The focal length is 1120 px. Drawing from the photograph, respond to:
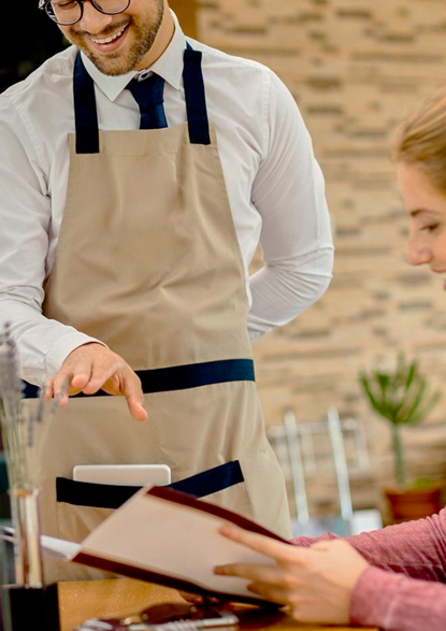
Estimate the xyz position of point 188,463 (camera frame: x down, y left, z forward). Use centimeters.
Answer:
(25, 6, 188)

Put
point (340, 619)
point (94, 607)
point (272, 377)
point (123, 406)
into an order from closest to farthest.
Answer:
point (340, 619) → point (94, 607) → point (123, 406) → point (272, 377)

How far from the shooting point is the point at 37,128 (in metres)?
1.98

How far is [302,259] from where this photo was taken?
2.32 meters

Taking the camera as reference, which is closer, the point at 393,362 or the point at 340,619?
the point at 340,619

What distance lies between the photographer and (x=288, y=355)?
5402mm

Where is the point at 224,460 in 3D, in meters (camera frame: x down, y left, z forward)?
(0.25, 0.00, 1.91)

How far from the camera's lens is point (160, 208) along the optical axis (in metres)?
1.92

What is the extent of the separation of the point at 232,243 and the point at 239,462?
1.26ft

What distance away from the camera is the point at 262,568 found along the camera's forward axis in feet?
4.36

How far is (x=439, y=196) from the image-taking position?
144 centimetres

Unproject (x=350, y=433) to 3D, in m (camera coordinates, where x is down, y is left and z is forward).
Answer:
(0.58, -0.62, 5.49)

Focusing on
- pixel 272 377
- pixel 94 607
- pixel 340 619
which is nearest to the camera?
pixel 340 619

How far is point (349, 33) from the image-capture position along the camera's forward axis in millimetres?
5659

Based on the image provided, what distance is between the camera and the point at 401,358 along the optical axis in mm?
5533

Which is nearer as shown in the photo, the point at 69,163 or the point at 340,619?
the point at 340,619

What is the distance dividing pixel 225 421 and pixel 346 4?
4.19 metres

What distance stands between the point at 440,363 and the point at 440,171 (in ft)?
14.5

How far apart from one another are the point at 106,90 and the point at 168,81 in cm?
12

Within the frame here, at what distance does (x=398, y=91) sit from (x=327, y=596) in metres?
4.78

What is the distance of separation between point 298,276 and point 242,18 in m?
3.34

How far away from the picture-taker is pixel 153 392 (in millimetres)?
1884

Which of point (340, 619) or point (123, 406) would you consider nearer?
point (340, 619)
